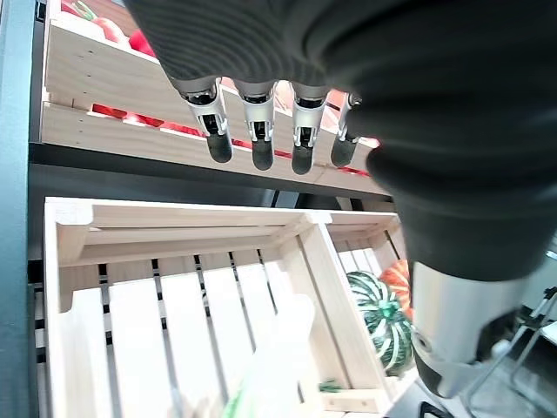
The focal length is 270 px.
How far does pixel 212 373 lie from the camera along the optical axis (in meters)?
0.45

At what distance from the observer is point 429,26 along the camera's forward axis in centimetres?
4.4

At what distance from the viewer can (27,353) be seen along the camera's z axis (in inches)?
9.57

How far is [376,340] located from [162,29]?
596 mm

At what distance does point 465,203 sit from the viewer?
60 millimetres

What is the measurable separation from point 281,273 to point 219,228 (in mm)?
205

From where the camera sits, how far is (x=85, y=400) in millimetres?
342

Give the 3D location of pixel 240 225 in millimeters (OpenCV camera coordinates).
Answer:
(-86, 2, 527)

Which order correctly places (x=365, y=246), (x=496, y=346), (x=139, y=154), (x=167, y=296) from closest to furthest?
(x=496, y=346), (x=139, y=154), (x=167, y=296), (x=365, y=246)

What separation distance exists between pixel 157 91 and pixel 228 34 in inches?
11.68

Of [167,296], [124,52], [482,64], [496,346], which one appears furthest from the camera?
[167,296]

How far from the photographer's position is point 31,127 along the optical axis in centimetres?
28.7

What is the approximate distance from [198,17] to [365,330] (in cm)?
55.2

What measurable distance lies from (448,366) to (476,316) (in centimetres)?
4.2

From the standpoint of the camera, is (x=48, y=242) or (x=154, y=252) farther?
(x=154, y=252)

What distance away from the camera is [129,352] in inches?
15.49

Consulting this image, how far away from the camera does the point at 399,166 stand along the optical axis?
0.07 metres

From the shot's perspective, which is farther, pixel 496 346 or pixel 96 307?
pixel 96 307

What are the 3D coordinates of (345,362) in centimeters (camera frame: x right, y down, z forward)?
(12.0, 27.2, 54.1)

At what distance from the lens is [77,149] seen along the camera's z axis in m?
0.32

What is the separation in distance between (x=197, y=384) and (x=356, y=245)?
659 millimetres

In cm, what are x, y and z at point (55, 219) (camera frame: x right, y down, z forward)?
(-23.9, -0.5, 28.5)
